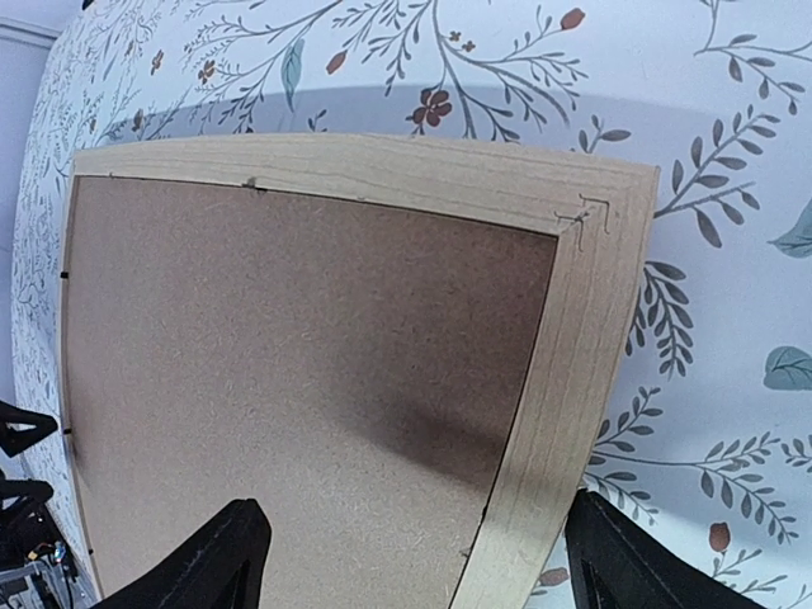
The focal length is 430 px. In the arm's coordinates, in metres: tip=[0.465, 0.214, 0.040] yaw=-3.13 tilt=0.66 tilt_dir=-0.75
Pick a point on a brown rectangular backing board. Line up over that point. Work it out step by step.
Brown rectangular backing board: at (314, 355)
Where the gripper would land: (443, 497)
Error right in the picture ~ -0.042 m
Error up in the picture ~ 0.037 m
Picture right, in the arm's axes = (cos(yaw), sin(yaw)) = (cos(-3.13), sin(-3.13)) = (-1.000, -0.012)
Picture up, in the arm's axes = (-sin(yaw), cos(yaw)) = (0.012, -1.000)
Move = error right * picture right + error up * picture up = -0.042 * (-1.000, -0.012) + 0.037 * (0.012, -1.000) = (0.042, -0.036) m
New position = tip + move = (0.465, 0.214) + (0.042, -0.036) = (0.507, 0.178) m
Distance to move = sqrt(0.042**2 + (-0.036)**2) = 0.055 m
Already lined up (within 0.02 m)? 0.055 >= 0.02, so no
